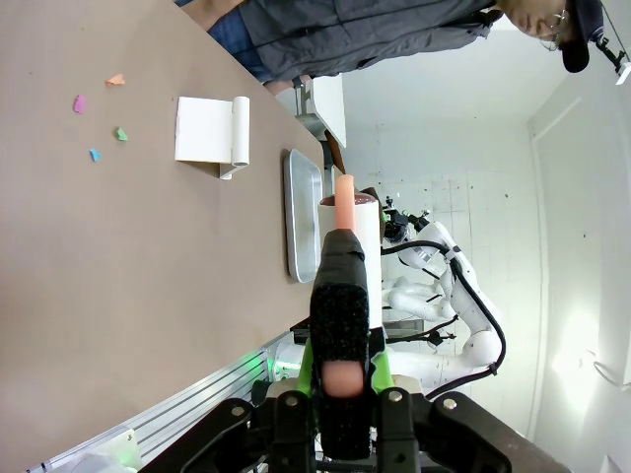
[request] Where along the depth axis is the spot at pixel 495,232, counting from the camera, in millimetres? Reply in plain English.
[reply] 3401 millimetres from the camera.
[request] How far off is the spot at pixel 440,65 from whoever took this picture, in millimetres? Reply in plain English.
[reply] It's roughly 2493 millimetres from the lens.
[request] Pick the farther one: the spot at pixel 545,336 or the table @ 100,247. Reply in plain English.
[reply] Farther: the spot at pixel 545,336
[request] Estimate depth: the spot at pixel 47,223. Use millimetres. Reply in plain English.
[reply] Its depth is about 280 millimetres.
